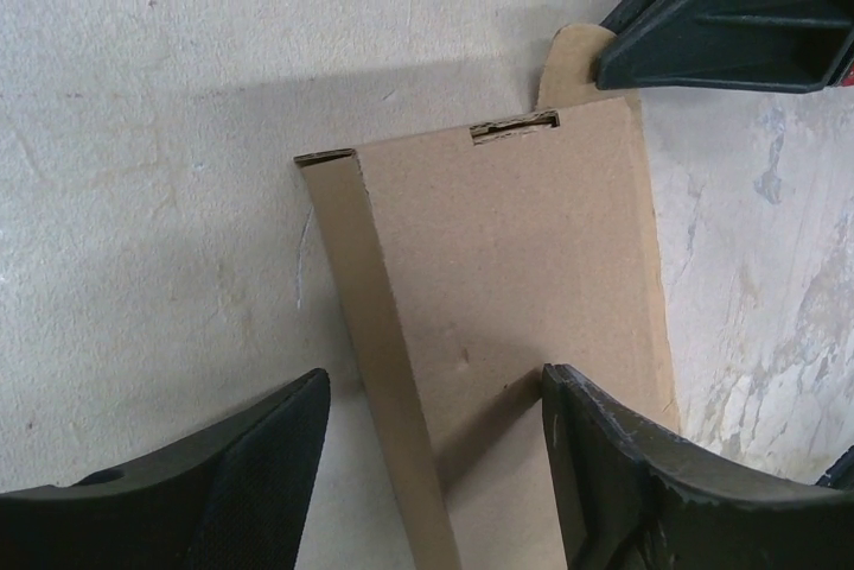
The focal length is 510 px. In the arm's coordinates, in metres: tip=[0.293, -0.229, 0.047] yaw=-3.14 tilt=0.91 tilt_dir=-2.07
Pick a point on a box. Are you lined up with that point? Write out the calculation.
Box: at (488, 222)
Where the gripper would land if it went straight down: (442, 373)
Offset right in the picture ~ 0.003 m
Offset up in the picture ~ 0.042 m
Picture right, in the arm's axes = (cos(yaw), sin(yaw)) = (cos(-3.14), sin(-3.14)) = (-1.000, -0.002)
Picture up, in the arm's axes = (-sin(yaw), cos(yaw)) = (0.002, -1.000)
Move = offset right * picture right + offset up * picture up = 0.003 * (-1.000, -0.002) + 0.042 * (0.002, -1.000) = (-0.003, -0.042) m
New position = tip + move = (0.293, -0.229) + (-0.003, -0.042) = (0.290, -0.271) m
Length of the move = sqrt((-0.003)**2 + (-0.042)**2) = 0.042 m
Lined up (within 0.02 m)? 0.042 >= 0.02, so no
